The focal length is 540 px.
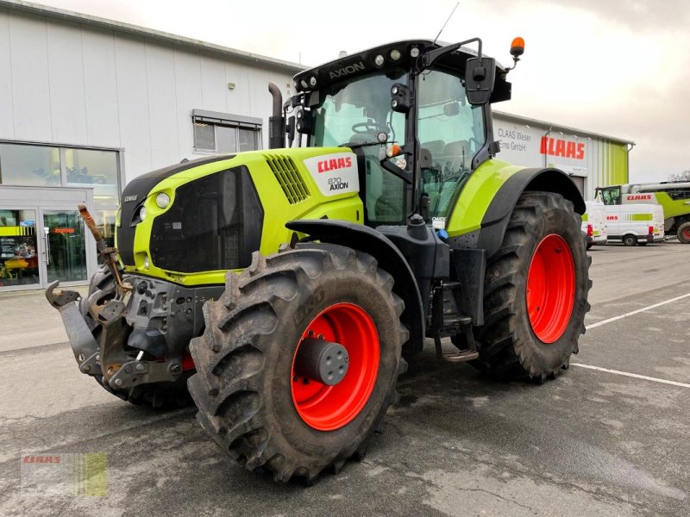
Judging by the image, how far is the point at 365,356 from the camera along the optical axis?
323 centimetres

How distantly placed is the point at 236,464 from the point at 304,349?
0.82m

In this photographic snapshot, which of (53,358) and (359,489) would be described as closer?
(359,489)

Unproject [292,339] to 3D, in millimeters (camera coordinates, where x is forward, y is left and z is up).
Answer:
(2705, 261, -404)

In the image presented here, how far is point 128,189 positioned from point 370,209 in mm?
1715

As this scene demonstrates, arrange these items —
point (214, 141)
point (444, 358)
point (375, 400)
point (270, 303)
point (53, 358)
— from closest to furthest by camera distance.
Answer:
point (270, 303)
point (375, 400)
point (444, 358)
point (53, 358)
point (214, 141)

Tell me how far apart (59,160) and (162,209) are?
1180cm

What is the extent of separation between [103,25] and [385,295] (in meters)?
13.0

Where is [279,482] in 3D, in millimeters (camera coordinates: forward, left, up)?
(2914, 351, -1211)

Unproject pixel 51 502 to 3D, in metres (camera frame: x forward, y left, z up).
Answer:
(2.80, 1.52, -1.27)

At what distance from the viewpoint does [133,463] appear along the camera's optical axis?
3227 millimetres

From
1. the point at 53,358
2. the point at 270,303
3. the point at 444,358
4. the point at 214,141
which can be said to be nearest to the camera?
the point at 270,303

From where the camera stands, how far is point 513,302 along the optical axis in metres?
4.05

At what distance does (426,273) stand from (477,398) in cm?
125

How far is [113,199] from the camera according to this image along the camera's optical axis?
1437 cm

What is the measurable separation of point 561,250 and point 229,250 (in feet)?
10.3

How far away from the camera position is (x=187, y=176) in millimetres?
3283

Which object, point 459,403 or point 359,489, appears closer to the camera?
point 359,489

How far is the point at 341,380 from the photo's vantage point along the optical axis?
10.3 feet

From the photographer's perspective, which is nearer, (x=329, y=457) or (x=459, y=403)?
(x=329, y=457)

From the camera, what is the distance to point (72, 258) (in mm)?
13891

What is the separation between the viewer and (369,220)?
163 inches

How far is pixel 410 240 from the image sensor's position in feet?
12.3
